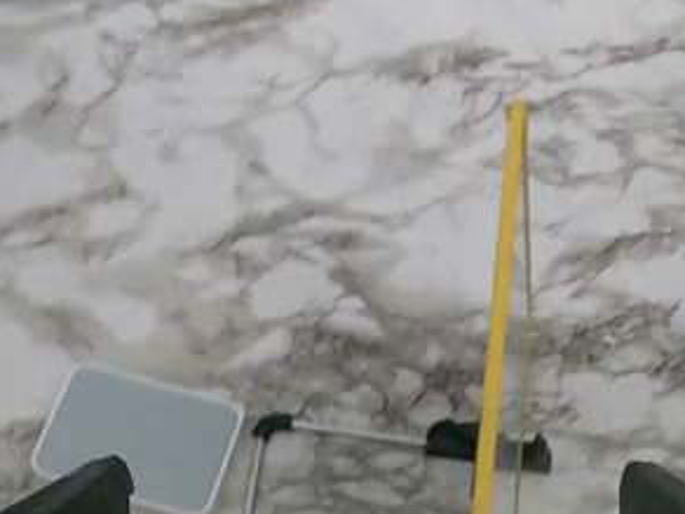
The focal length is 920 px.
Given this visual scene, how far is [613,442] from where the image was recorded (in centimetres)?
53.3

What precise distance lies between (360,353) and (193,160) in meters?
0.179

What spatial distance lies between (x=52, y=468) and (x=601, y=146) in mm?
413

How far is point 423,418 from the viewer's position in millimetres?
541

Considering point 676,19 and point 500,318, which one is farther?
point 676,19

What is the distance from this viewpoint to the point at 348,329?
0.571 metres

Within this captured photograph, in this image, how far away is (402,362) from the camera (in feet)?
1.836

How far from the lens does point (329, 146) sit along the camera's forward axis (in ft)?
2.101

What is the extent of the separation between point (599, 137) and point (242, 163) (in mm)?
247

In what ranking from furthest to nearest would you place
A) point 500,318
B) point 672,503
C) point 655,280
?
point 655,280, point 500,318, point 672,503

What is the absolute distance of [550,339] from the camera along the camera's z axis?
22.32 inches

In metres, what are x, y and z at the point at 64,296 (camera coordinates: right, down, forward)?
(-0.171, 0.026, 0.583)

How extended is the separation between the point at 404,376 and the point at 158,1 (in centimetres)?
34.2

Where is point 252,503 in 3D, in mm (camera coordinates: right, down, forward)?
(-51, 139, 514)

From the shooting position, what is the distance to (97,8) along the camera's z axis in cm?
70.0

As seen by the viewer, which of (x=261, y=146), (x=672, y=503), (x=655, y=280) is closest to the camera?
(x=672, y=503)

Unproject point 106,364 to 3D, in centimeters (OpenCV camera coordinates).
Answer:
(-14.1, 6.6, 56.0)

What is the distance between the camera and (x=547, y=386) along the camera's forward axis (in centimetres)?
55.1

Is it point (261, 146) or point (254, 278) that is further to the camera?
point (261, 146)

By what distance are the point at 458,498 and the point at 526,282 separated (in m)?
0.149

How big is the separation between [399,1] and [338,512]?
38.8 cm

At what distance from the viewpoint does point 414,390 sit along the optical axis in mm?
551

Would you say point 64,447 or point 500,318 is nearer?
point 500,318
